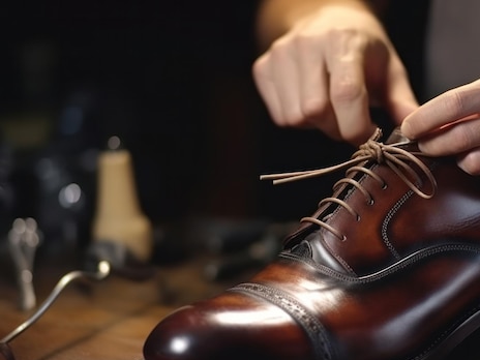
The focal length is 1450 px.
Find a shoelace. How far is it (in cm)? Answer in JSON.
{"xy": [358, 167], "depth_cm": 88.6}
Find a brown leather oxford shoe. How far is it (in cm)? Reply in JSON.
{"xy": [375, 288], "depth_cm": 85.0}
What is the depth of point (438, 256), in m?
0.88
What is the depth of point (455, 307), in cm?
87.6
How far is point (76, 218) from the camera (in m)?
1.28
